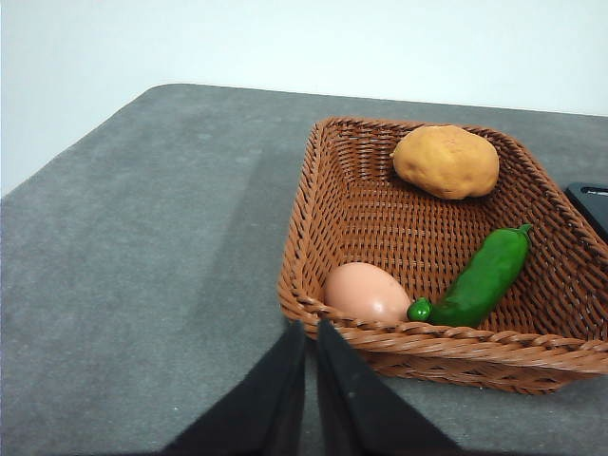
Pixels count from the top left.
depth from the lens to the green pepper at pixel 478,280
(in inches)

10.6 in

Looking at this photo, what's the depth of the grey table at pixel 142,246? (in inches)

13.4 in

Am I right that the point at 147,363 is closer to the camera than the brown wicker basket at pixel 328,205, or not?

yes

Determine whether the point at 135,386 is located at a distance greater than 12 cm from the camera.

yes

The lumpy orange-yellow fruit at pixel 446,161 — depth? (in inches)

14.6 in

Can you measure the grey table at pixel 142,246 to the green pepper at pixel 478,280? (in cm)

24.8 cm

